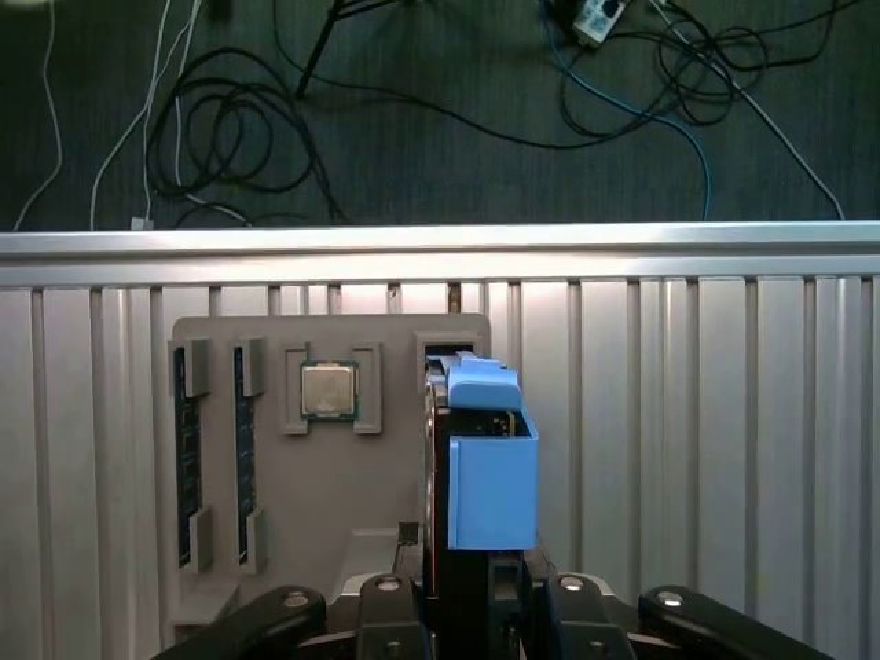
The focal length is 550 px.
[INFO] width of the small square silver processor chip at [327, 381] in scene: 0.035 m.
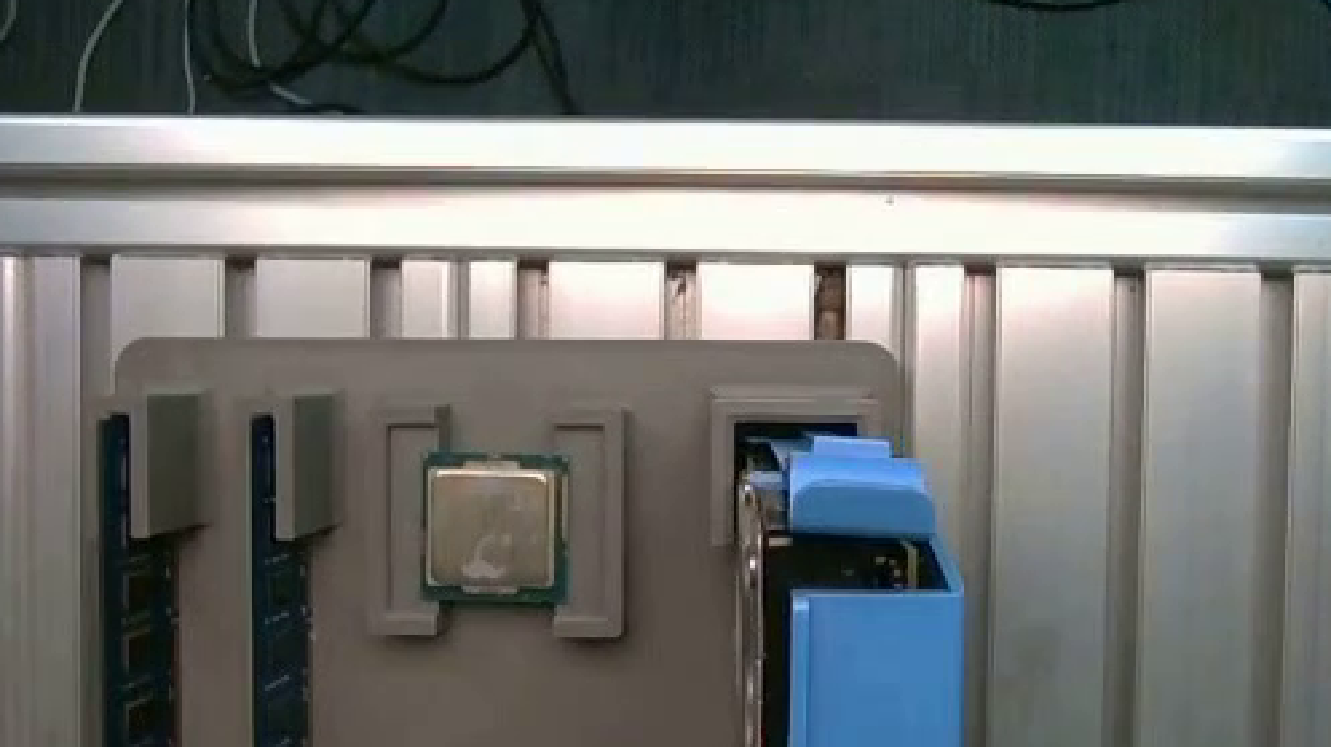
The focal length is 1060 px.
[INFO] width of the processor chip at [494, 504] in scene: 0.034 m.
